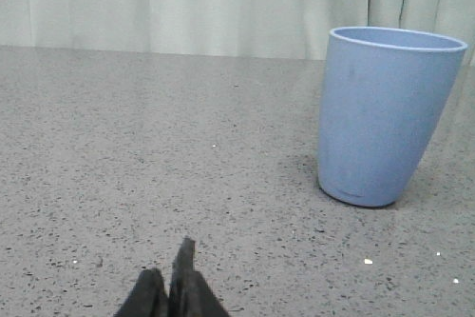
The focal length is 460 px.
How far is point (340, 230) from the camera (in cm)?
28.8
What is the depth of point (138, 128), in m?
0.434
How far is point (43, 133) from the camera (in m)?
0.414
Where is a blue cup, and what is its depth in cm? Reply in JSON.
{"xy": [384, 114], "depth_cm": 27.6}
